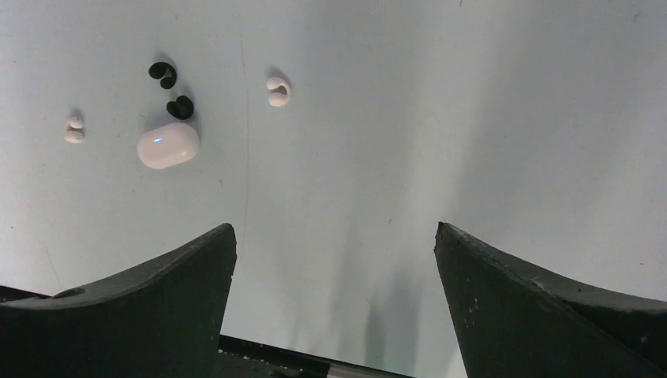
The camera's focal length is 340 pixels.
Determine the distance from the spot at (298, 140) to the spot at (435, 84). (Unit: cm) 14.0
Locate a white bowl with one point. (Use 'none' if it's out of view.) none
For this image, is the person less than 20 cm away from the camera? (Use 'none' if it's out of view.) none
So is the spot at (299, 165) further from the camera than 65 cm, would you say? no
